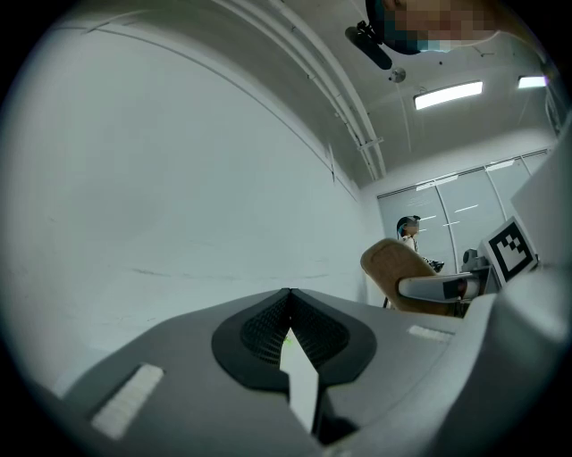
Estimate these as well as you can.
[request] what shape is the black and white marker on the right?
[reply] it's a square, tilted a bit to one side.
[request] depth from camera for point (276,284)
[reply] The depth at point (276,284) is 55.7 cm.
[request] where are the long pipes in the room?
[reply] they run along the ceiling, above the big white wall.
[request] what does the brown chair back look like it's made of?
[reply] wood, probably plywood
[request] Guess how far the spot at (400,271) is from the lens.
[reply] Along the camera's viewing axis, the spot at (400,271) is 15.8 cm out.
